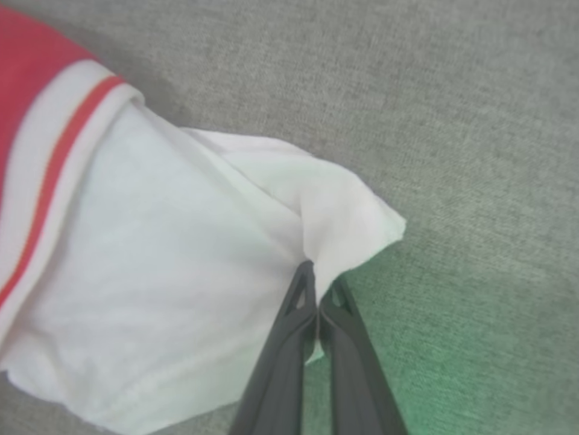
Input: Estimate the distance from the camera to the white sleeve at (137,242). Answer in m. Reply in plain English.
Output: The camera sees the white sleeve at (137,242) at a depth of 0.095 m.
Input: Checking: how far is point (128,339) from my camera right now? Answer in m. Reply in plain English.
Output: In this image, the depth of point (128,339) is roughly 0.095 m.
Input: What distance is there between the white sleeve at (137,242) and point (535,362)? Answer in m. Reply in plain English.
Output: Measured in 3D, the distance from the white sleeve at (137,242) to point (535,362) is 0.132 m.
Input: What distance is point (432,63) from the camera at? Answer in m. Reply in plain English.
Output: The range from the camera to point (432,63) is 0.101 m.
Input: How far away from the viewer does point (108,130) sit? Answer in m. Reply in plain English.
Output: The photo places point (108,130) at a depth of 0.094 m.
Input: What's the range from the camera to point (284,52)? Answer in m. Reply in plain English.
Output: The camera sees point (284,52) at a depth of 0.106 m.
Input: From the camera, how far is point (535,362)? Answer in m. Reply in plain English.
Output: From the lens, point (535,362) is about 0.088 m away.
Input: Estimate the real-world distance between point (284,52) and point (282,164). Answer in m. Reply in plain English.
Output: The 3D distance between point (284,52) and point (282,164) comes to 0.044 m.
